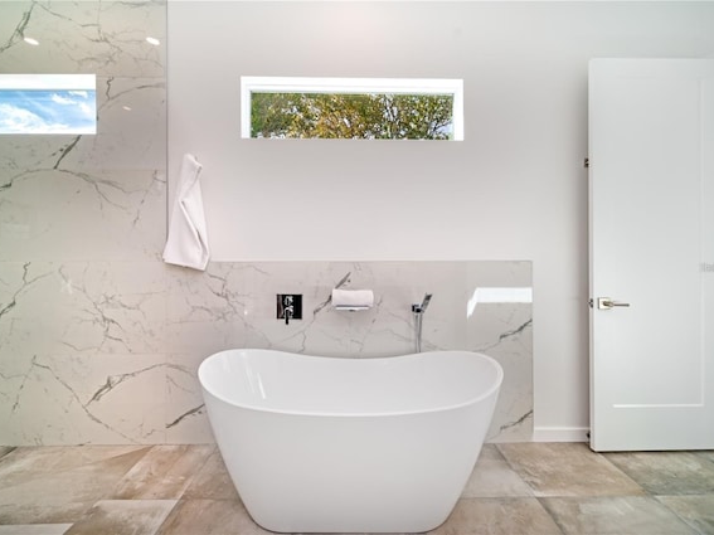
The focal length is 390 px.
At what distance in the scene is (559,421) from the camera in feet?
7.76

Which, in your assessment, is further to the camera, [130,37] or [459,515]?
[130,37]

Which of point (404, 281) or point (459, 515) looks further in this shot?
point (404, 281)

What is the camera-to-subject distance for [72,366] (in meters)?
2.18

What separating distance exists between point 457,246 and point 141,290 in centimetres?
189

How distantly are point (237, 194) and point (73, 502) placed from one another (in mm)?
1694

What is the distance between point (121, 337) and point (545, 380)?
2.53 metres

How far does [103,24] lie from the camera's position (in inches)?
85.3

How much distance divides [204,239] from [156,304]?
479 mm

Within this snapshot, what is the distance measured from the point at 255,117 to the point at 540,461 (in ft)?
8.35

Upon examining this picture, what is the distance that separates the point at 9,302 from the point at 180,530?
165cm

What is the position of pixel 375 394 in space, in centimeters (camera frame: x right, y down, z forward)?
(10, 72, 218)

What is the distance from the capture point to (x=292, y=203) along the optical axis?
228 centimetres

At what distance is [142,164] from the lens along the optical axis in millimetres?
2211

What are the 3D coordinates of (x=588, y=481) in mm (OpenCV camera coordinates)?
(1133, 1049, 1931)

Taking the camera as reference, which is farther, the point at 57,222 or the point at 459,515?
the point at 57,222

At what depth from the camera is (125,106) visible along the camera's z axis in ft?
7.21

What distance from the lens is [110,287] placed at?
7.24ft

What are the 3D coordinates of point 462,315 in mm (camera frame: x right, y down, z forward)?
(627, 285, 2321)

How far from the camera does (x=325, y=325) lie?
2.28m

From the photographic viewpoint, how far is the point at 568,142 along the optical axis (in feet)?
7.72
